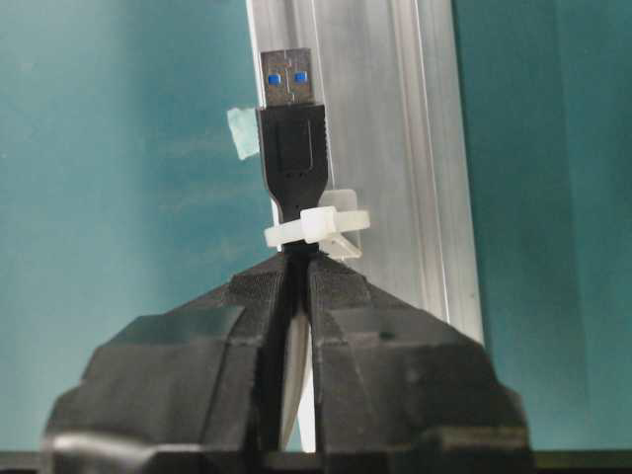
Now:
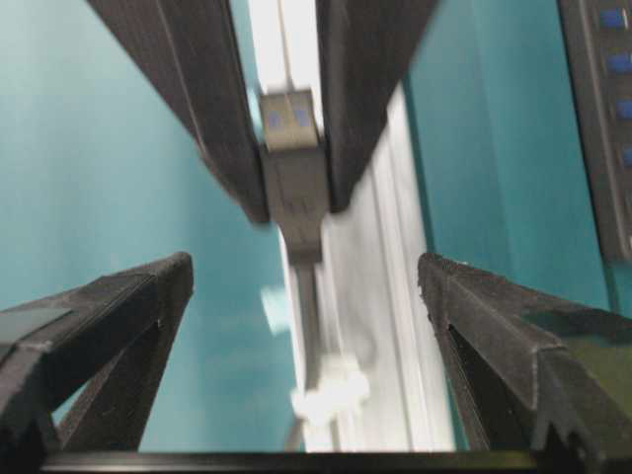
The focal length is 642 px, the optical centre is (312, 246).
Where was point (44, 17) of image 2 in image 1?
out of view
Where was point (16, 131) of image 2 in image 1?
out of view
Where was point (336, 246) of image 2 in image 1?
[328, 37]
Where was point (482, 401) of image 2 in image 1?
on the gripper
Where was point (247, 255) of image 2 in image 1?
[206, 54]
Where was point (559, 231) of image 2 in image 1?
[629, 27]
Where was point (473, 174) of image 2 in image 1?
out of view
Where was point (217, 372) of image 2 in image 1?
[169, 212]
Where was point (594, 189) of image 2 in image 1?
out of view
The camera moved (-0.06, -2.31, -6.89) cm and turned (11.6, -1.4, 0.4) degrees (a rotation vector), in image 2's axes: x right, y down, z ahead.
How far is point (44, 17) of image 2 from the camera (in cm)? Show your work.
In image 1: out of view, so can't triangulate
Estimated depth ≈ 29.9 cm
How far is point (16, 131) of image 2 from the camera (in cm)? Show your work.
In image 1: out of view, so can't triangulate
Estimated depth ≈ 29.3 cm
